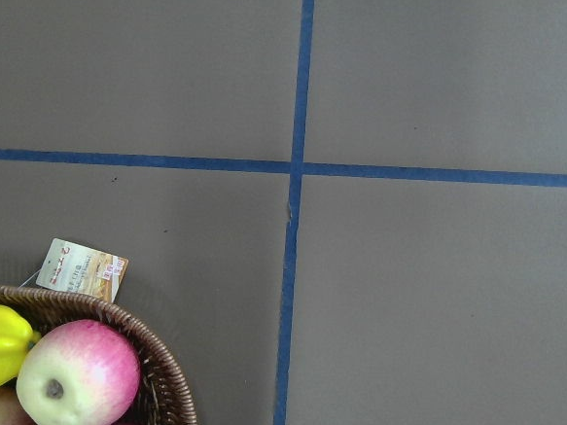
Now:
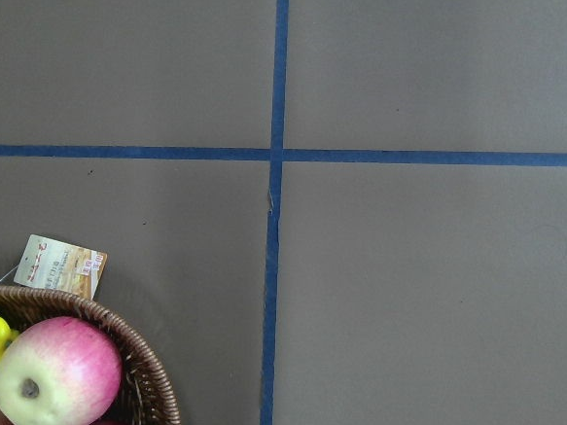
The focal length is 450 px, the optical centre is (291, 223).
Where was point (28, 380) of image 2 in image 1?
[53, 381]
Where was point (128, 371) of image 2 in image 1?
[146, 375]
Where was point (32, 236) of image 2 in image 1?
[55, 240]
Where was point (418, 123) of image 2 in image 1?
[435, 141]
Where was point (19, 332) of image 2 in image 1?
[42, 333]
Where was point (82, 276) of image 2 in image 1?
[103, 280]
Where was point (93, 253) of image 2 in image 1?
[115, 258]
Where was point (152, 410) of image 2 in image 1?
[167, 414]
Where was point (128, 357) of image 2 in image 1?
[146, 361]
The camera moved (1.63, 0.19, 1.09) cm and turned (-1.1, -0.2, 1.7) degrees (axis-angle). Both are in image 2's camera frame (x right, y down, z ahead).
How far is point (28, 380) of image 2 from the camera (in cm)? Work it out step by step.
Match in image 1: (53, 381)
Lens distortion: small
With the camera's turn undone = (53, 381) rotated by (1.1, 0.2, -1.7) degrees = (61, 378)
Shift in x = 61 - 28 = 33 px
Pixels from centre = 61 - 291 = -230 px
Depth = (focal length × move right - pixels from centre × move ahead) / shift = (450 × 1.63 - (-230) × 1.09) / 33 = (733.5 - (-250.7)) / 33 = 984.2 / 33 = 29.8 cm
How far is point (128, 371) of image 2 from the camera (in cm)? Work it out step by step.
Match in image 1: (146, 375)
Lens distortion: small
With the camera's turn undone = (146, 375) rotated by (1.1, 0.2, -1.7) degrees = (153, 369)
Shift in x = 153 - 128 = 25 px
Pixels from centre = 153 - 291 = -138 px
Depth = (focal length × move right - pixels from centre × move ahead) / shift = (450 × 1.63 - (-138) × 1.09) / 25 = (733.5 - (-150.42)) / 25 = 883.92 / 25 = 35.4 cm
